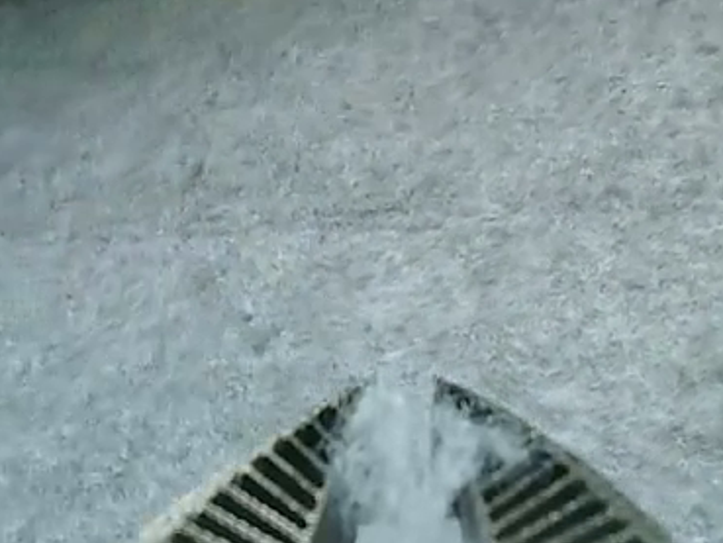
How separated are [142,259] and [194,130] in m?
0.060

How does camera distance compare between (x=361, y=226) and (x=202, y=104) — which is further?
(x=202, y=104)

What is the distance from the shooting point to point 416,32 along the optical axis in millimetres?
336

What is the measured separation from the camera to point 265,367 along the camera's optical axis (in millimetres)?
297

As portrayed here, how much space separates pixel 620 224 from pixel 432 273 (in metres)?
0.061

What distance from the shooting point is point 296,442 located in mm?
115

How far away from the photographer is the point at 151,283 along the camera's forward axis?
34.0 centimetres

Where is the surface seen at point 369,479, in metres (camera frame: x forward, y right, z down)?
(0.114, 0.001, 0.027)

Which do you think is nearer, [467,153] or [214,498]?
[214,498]

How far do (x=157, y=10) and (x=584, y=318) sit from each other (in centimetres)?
26.8

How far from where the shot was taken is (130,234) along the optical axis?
0.358 metres

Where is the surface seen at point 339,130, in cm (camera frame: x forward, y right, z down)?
(33.1, -0.8, -5.3)

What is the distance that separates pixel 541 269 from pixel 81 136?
0.232m

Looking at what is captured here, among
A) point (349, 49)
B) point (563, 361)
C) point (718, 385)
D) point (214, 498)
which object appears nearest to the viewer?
point (214, 498)

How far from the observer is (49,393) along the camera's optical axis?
0.335 m

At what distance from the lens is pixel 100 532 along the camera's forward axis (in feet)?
0.968

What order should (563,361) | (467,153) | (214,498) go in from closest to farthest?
(214,498) → (563,361) → (467,153)

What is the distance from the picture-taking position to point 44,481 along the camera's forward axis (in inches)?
12.41

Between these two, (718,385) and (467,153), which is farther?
(467,153)

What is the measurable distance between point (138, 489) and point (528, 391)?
13.4cm

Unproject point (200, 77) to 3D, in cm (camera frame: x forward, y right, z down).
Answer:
(38.3, -6.8, -8.3)

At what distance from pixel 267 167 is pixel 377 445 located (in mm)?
236

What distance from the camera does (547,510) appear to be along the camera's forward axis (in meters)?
0.101
